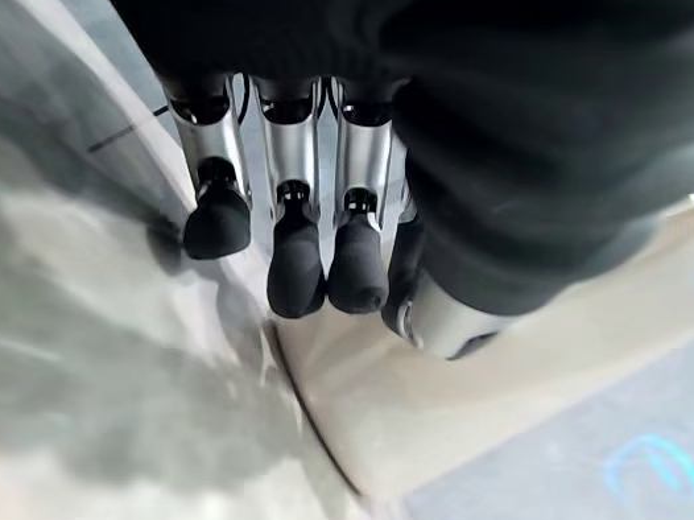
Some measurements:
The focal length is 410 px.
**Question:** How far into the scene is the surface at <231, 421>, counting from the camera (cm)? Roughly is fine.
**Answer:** 10

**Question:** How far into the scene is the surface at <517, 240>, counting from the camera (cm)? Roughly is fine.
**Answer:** 6

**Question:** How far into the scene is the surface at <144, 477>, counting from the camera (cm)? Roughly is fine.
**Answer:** 6

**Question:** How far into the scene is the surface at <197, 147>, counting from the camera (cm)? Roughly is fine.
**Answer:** 12

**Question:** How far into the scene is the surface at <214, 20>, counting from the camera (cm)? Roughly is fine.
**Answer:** 7

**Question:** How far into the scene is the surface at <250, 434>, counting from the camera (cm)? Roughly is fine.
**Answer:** 11

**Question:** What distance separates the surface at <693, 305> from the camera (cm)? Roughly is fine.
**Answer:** 14

